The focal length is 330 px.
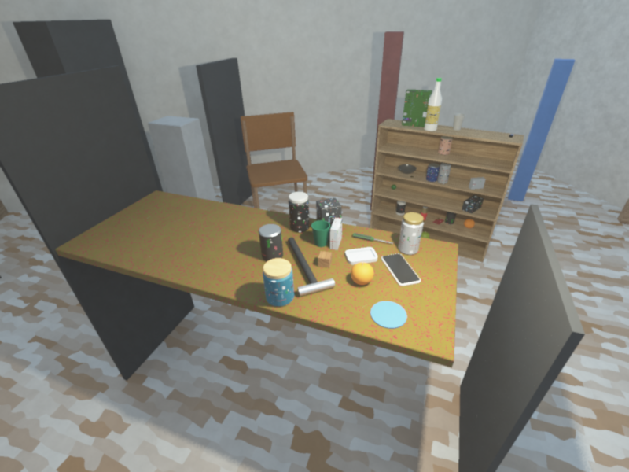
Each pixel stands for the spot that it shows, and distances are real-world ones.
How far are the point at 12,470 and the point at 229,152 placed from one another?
2273 millimetres

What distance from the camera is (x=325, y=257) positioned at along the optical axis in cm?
106.6

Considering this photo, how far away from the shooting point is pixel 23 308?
207.0 centimetres

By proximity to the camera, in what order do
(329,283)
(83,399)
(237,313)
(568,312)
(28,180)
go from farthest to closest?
(237,313) → (83,399) → (28,180) → (329,283) → (568,312)

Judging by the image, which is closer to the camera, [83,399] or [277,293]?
[277,293]

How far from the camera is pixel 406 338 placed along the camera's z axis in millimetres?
841

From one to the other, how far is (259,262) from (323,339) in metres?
0.891

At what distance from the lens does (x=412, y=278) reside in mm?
1017

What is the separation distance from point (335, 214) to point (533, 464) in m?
1.260

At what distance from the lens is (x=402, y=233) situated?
109.9cm

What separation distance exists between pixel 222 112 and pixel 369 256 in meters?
2.051

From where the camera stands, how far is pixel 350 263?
3.587ft

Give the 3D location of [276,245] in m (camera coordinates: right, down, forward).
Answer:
(-0.124, 0.032, 1.079)

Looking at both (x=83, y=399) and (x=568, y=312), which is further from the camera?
(x=83, y=399)

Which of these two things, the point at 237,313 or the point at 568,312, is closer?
the point at 568,312

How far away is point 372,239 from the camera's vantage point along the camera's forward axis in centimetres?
119.2

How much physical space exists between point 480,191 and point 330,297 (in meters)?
1.617

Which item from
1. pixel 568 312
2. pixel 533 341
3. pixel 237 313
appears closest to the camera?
pixel 568 312

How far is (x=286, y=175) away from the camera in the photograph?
2565mm

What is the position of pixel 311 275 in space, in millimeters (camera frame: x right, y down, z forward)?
(-8, 122, 1013)

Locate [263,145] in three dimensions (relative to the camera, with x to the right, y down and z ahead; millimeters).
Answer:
(-420, -734, 2698)

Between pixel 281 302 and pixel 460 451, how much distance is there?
3.378ft

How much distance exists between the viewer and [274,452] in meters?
1.358
